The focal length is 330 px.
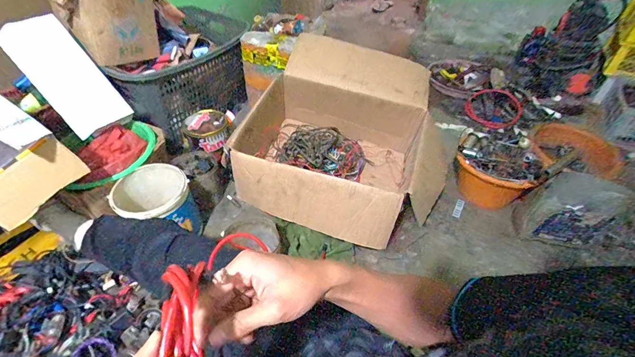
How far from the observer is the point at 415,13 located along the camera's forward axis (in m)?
2.236

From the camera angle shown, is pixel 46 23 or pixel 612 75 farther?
pixel 612 75

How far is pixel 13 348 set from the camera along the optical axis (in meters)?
0.650

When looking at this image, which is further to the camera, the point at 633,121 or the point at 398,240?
the point at 633,121

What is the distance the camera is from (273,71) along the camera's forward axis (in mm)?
1179

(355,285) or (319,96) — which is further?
(319,96)

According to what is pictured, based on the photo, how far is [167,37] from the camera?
1.165 meters

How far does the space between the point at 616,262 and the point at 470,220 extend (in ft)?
1.303

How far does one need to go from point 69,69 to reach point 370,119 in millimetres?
899

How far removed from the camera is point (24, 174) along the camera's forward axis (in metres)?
0.670

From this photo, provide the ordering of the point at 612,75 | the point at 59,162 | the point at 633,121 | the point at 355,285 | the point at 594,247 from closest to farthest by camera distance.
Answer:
the point at 355,285 < the point at 59,162 < the point at 594,247 < the point at 633,121 < the point at 612,75

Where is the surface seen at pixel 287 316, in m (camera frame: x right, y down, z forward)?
(-0.026, 0.120, 0.283)

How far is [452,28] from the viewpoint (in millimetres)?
1566

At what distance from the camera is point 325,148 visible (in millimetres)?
1054

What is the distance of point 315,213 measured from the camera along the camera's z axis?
2.815 feet

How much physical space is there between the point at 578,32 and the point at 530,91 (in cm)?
26.9

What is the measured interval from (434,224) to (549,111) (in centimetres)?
81.1

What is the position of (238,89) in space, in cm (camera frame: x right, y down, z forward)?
(-30.5, -34.6, 126.3)

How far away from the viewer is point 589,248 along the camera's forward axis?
894 millimetres

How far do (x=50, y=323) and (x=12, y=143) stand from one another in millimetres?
389

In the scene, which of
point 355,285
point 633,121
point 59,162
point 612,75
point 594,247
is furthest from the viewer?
point 612,75

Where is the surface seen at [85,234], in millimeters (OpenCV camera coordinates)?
(-601, 146, 844)

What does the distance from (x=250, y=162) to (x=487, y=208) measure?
2.268 ft
